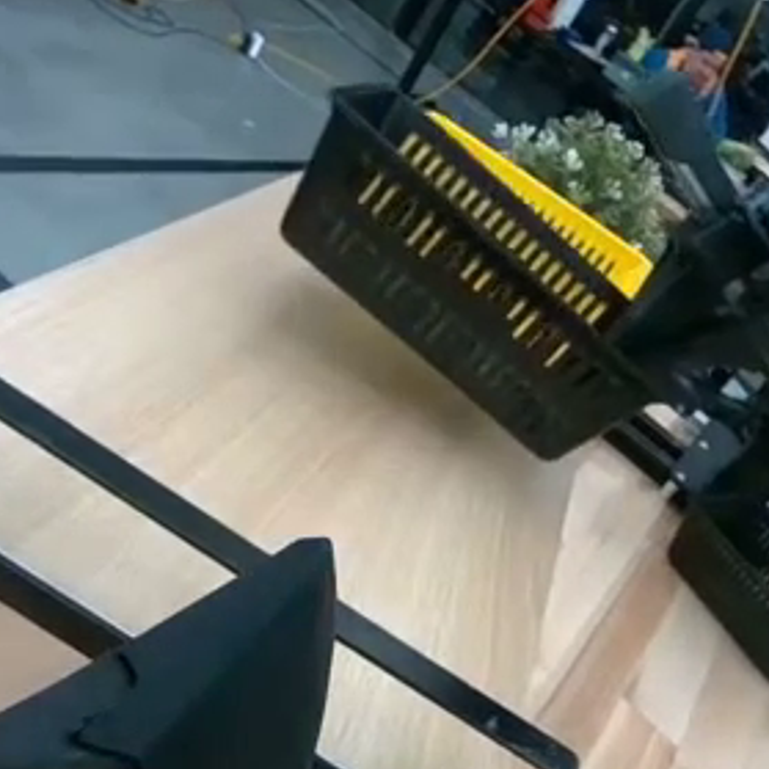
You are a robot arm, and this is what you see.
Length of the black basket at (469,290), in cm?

15.2

